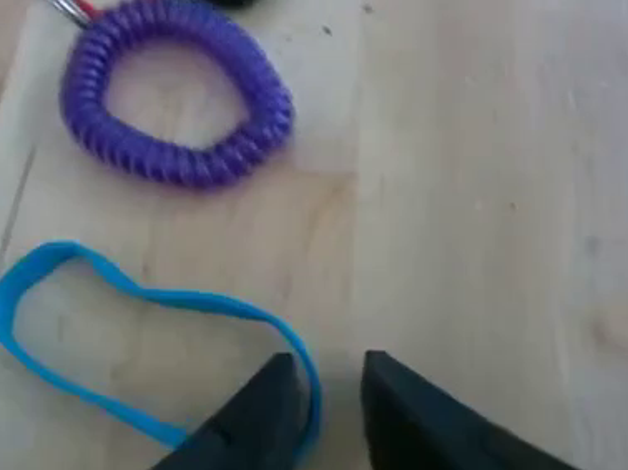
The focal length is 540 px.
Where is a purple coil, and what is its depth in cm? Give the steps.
Pixel: (176, 105)
Edges: (70, 60), (291, 123)
Span in the image = √((291 − 70)² + (123 − 60)²) = 230 px
Actual span ≈ 5.3 cm
Distance = focal length × actual span / span in the image = 540 × 5.3 / 230 = 12.4 cm
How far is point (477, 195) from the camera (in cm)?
12.0
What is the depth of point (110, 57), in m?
0.13
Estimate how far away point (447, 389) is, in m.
0.11
